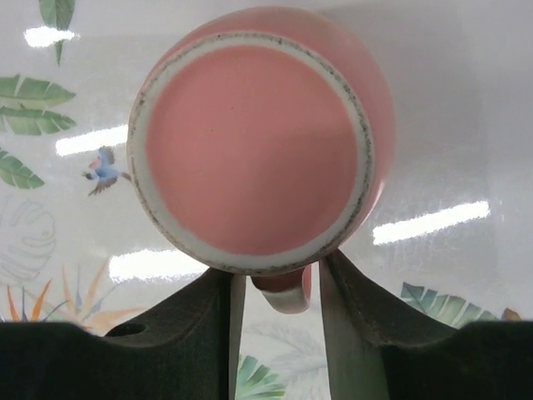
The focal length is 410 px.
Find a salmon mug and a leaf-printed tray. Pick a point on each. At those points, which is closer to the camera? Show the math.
Salmon mug: pixel (260, 144), depth ≈ 8.7 cm
Leaf-printed tray: pixel (519, 229), depth ≈ 19.8 cm
Comparison: 8.7 < 19.8
Closer: salmon mug
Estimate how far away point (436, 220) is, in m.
0.20
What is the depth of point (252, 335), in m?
0.23
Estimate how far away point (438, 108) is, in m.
0.18
